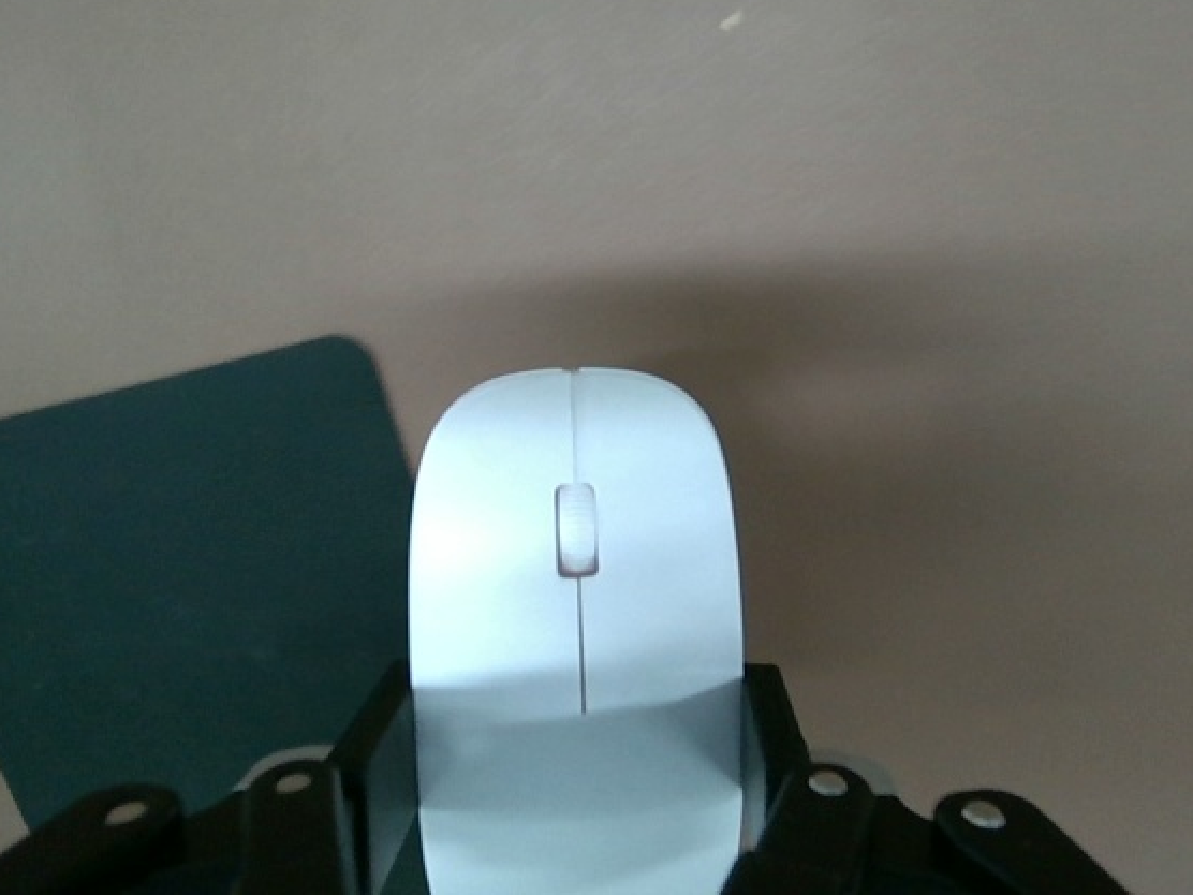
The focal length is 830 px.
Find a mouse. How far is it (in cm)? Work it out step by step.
Location: (578, 599)
Opposite edges: (410, 631), (741, 631)
Size in the image = 741 - 410 = 331 px
Actual size ≈ 5.6 cm
Depth = focal length × actual size / size in the image = 830 × 5.6 / 331 = 14.0 cm
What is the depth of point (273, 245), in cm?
22.1
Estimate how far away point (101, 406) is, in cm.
23.5
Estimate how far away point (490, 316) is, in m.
0.223
